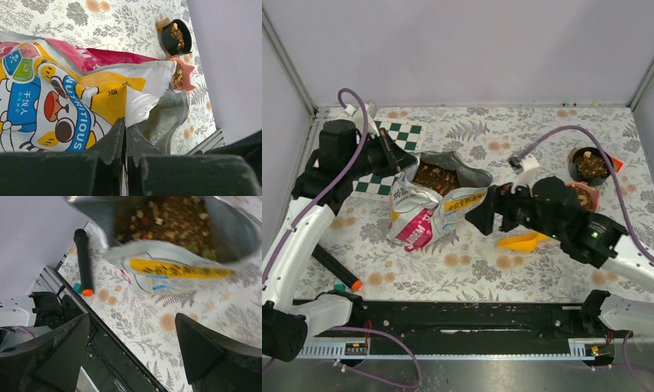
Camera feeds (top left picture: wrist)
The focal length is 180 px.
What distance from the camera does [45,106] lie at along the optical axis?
0.185m

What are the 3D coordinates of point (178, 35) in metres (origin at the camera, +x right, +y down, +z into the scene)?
(0.172, -0.227, 0.659)

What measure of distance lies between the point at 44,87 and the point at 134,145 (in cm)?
13.9

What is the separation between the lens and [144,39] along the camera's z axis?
0.598 meters

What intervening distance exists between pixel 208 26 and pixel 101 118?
2.639 ft

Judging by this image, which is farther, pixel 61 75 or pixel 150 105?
pixel 61 75

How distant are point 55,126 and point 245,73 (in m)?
0.788

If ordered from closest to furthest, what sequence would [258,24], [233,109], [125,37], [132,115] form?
[132,115] < [125,37] < [258,24] < [233,109]

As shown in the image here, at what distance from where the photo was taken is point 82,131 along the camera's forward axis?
6.56 inches

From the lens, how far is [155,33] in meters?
0.639

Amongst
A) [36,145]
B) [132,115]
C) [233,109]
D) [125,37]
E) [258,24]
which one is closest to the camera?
[132,115]

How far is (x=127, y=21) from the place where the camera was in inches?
22.03

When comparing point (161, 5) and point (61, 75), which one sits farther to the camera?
point (161, 5)

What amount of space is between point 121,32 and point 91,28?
10.1 cm

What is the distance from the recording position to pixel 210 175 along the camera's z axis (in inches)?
1.25

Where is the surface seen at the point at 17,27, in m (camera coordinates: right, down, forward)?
(-0.227, -0.142, 0.359)

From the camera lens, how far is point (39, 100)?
18.8 centimetres

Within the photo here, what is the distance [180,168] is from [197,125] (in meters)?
0.759

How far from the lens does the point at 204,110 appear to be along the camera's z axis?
790 mm

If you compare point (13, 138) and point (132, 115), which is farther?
point (13, 138)

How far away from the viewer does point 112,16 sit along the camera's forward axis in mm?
524

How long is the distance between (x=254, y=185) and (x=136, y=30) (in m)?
0.593

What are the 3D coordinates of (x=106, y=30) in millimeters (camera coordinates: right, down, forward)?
(-67, -187, 504)
